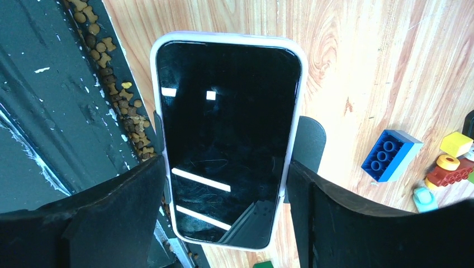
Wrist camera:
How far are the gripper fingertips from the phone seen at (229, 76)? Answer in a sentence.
From the fingertips, the distance to the phone comes to 6 cm.
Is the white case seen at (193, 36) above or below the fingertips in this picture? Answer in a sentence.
The white case seen at (193, 36) appears above the fingertips in the picture.
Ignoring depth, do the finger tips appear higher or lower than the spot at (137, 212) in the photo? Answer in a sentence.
The finger tips are higher in the photo.
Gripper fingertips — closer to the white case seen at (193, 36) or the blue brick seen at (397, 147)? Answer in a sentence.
The fingertips lie closer to one of the white case and the blue brick seen at (397, 147): the white case.
